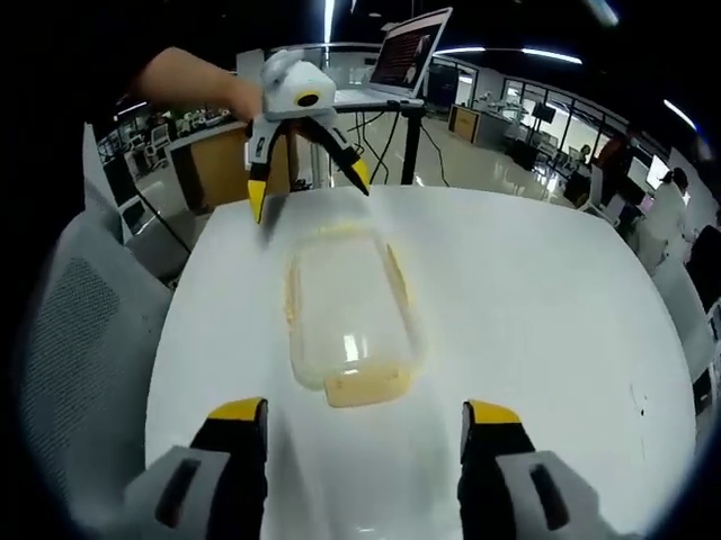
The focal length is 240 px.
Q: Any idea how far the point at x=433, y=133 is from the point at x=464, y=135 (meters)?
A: 0.626 meters
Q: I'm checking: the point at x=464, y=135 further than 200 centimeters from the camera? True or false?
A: true
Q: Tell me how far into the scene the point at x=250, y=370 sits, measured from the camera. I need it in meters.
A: 0.174 meters
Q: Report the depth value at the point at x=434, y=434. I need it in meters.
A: 0.147 meters
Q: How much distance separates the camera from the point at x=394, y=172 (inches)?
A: 86.3 inches
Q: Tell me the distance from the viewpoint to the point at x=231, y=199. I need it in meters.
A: 1.624 meters
